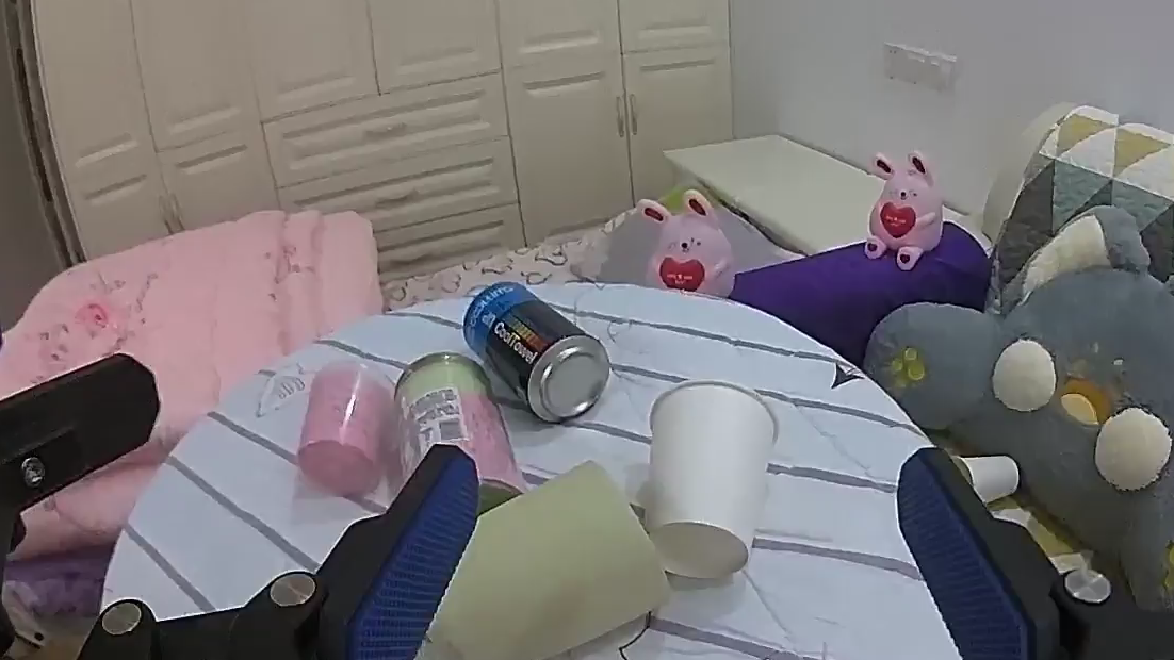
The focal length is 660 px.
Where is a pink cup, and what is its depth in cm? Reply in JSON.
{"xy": [351, 403], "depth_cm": 36.9}
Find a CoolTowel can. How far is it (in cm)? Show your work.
Location: (551, 365)
Endpoints: (508, 385), (560, 315)
Size in pixels = sqrt((560 - 508)^2 + (385 - 315)^2) = 87 px
Actual size ≈ 5.8 cm
Distance = focal length * actual size / size in pixels = 660 * 5.8 / 87 = 44.0 cm
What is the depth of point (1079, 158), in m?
0.848
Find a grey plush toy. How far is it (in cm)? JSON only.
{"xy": [1120, 384], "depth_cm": 62.2}
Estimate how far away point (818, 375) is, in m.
0.461
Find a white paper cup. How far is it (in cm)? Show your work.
Location: (711, 432)
Endpoints: (650, 474), (766, 484)
Size in pixels = sqrt((766 - 650)^2 + (484 - 474)^2) = 116 px
Actual size ≈ 5.7 cm
Distance = focal length * actual size / size in pixels = 660 * 5.7 / 116 = 32.4 cm
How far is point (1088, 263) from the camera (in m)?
0.722
